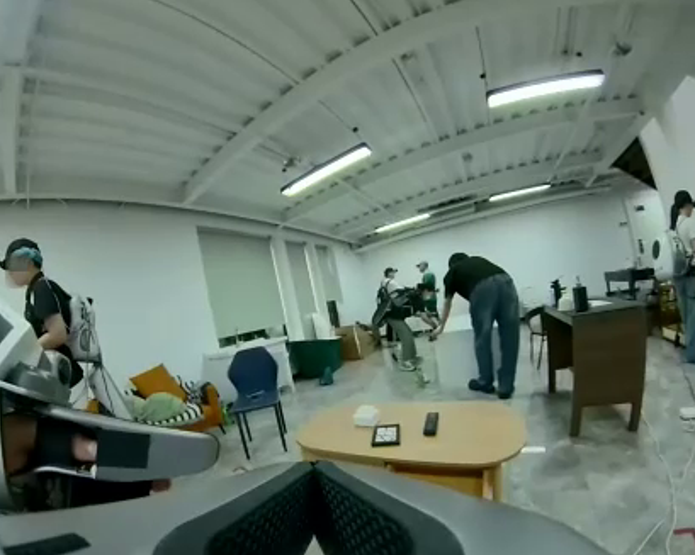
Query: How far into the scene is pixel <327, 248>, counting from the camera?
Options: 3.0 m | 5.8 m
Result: 5.8 m
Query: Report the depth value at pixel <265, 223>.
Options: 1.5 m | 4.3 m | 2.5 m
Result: 4.3 m
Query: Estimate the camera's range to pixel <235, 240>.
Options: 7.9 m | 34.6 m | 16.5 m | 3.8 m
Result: 3.8 m
